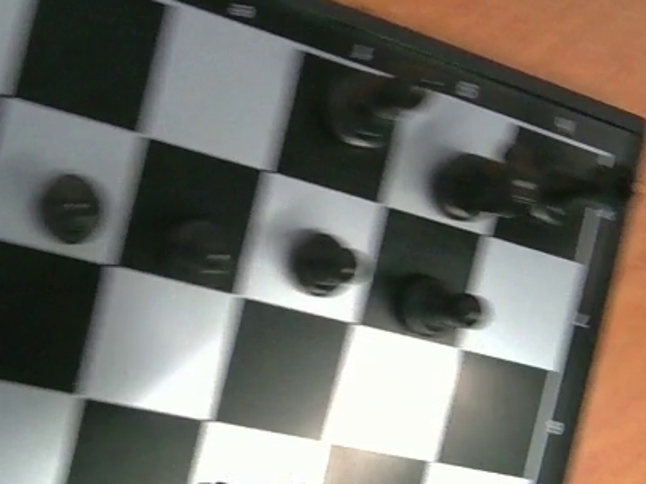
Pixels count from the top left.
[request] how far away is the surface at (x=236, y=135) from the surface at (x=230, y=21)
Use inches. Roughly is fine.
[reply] Estimated: 1 in.
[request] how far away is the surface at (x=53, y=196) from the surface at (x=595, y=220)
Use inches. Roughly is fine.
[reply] Estimated: 6 in.
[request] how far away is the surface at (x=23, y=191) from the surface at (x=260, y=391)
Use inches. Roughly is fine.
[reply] Estimated: 3 in.
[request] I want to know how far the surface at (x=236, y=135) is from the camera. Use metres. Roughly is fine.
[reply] It's about 0.15 m away.
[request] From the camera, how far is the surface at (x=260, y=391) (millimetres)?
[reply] I'd estimate 154 mm.
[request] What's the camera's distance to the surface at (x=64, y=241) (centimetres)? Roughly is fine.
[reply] Close to 14 cm.
